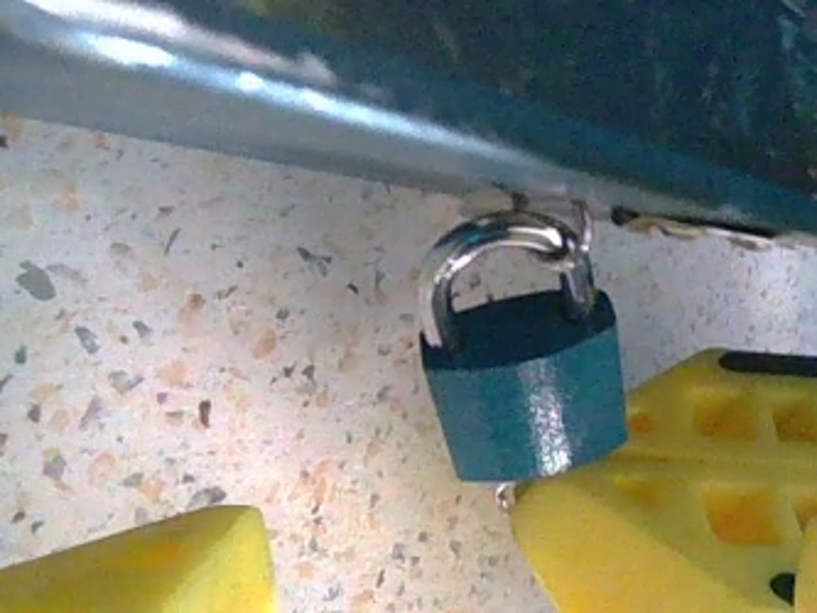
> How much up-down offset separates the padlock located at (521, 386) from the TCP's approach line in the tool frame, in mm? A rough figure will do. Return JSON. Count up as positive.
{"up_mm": 1}
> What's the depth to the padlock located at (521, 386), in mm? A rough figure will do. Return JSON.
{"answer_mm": 116}
